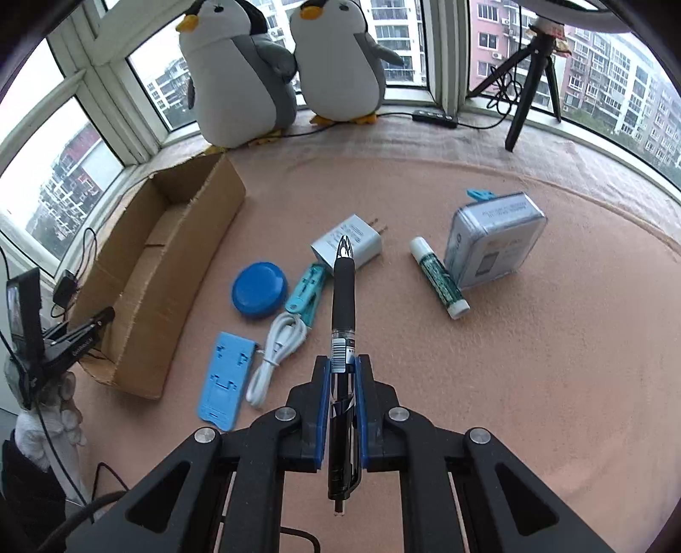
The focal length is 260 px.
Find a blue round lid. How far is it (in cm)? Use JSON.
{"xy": [258, 289], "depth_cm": 21.1}
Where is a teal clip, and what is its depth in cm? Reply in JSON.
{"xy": [303, 302], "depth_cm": 18.5}
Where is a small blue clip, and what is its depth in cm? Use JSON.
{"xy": [479, 192], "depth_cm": 20.1}
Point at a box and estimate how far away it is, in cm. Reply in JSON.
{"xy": [493, 235], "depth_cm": 13.6}
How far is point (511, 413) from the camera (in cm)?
14.3
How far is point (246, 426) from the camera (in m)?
0.17
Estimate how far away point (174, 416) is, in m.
0.18
